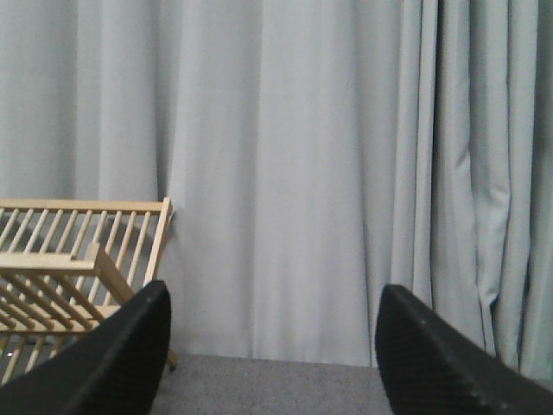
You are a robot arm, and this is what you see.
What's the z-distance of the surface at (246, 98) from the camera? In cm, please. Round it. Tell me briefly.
About 69 cm.
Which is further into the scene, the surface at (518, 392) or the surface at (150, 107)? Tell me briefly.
My answer is the surface at (150, 107).
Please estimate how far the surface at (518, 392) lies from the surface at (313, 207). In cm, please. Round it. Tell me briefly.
Close to 62 cm.
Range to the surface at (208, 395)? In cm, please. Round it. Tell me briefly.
62 cm, roughly.
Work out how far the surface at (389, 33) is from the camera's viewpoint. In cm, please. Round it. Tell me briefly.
66 cm, roughly.
